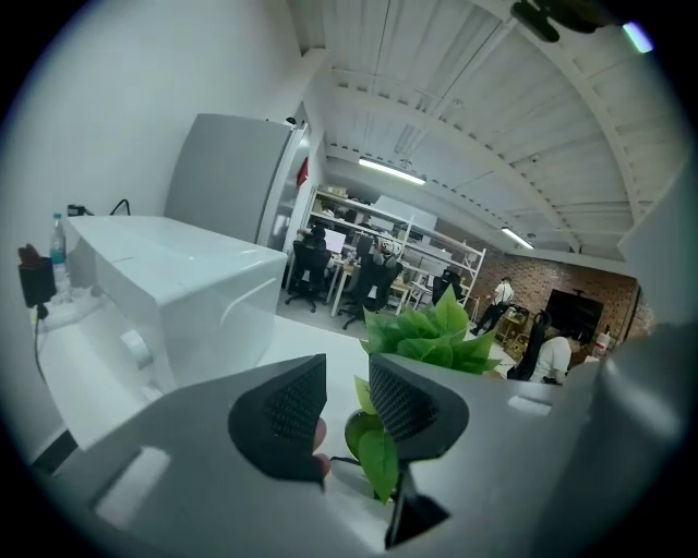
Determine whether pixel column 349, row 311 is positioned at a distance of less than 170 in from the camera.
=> yes
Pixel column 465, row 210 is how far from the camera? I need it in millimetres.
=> about 3303 mm
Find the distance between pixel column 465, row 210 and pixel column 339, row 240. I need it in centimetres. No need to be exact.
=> about 313 cm
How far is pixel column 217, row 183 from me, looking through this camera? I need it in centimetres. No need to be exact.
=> about 49 cm
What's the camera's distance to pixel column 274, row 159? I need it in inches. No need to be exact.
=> about 20 in
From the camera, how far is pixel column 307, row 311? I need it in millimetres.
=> about 2209 mm
